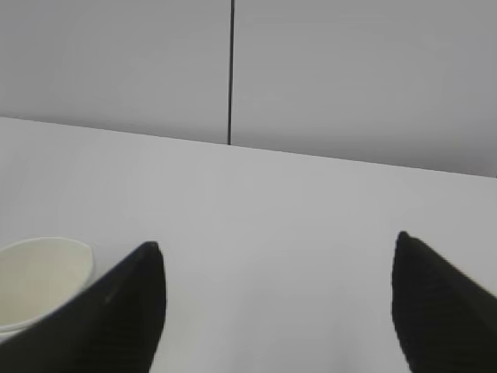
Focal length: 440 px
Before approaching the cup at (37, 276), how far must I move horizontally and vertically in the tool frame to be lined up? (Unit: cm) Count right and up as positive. -17.0, -12.2
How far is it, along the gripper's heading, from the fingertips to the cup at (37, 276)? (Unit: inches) 6.3
